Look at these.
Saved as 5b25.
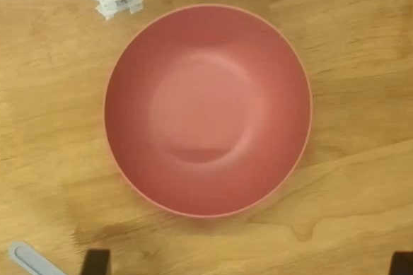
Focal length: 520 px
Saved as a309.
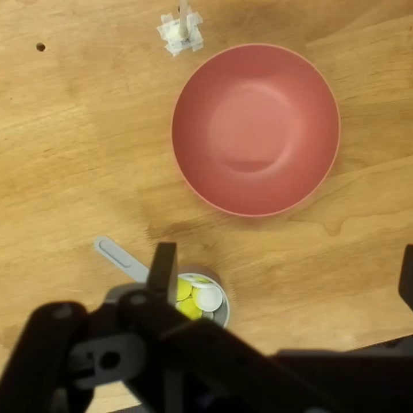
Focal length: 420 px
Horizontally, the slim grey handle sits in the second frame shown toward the left.
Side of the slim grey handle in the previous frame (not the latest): left.
